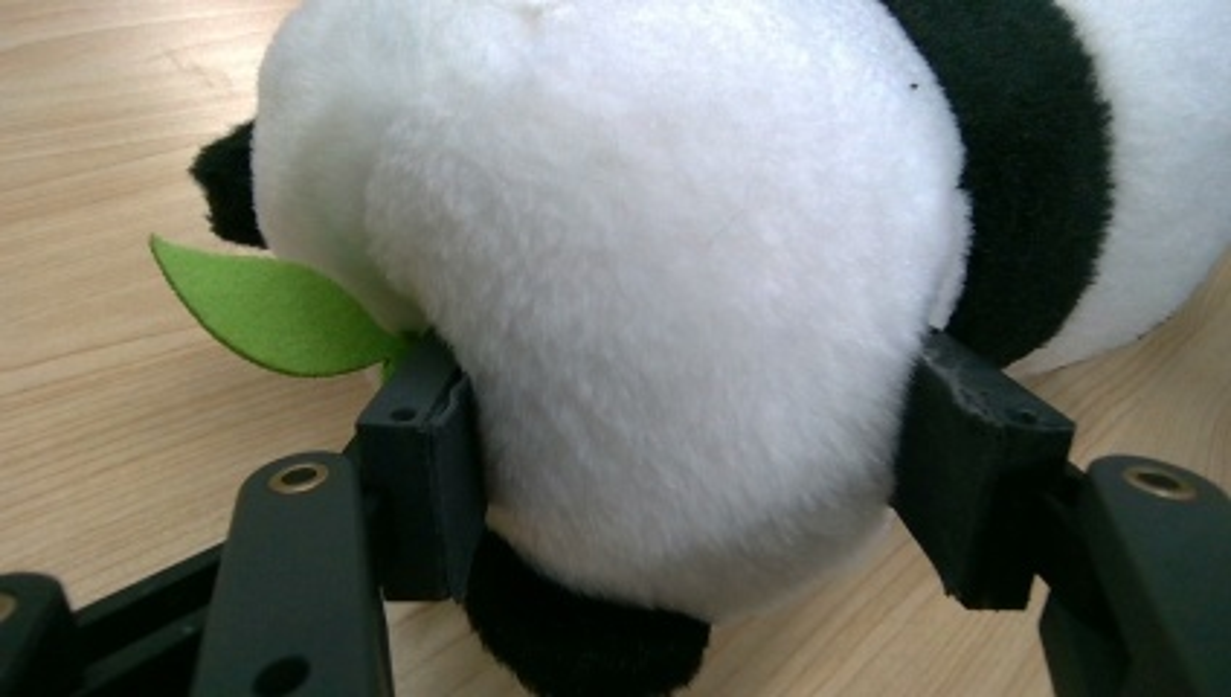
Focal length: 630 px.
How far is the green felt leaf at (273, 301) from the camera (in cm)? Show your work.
True size ≈ 2.0 cm
Edge pixels: (245, 358), (292, 265)
Apparent size = sqrt((292 - 245)^2 + (358 - 265)^2) = 104 px
Depth = focal length * true size / apparent size = 630 * 2.0 / 104 = 12.1 cm
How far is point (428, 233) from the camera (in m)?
0.08
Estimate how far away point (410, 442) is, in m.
0.07
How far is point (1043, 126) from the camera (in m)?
0.11
